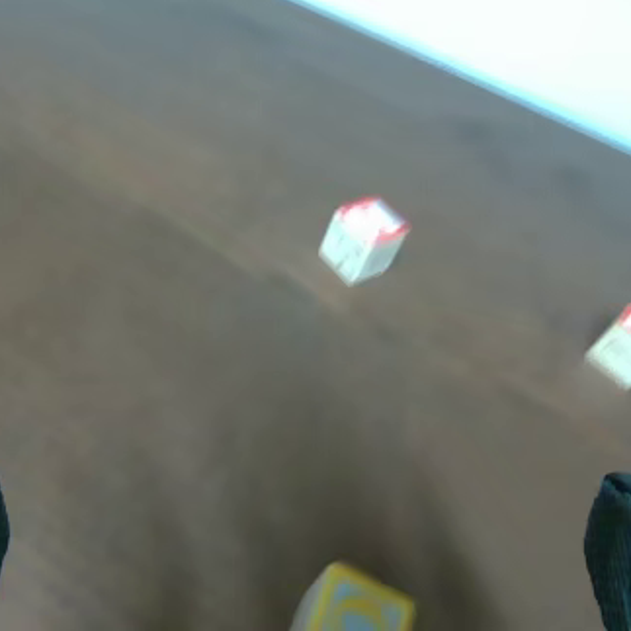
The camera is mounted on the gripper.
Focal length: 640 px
- the block at pixel 368,229 est. width: 4 centimetres.
- the block at pixel 368,229 depth: 33 centimetres.
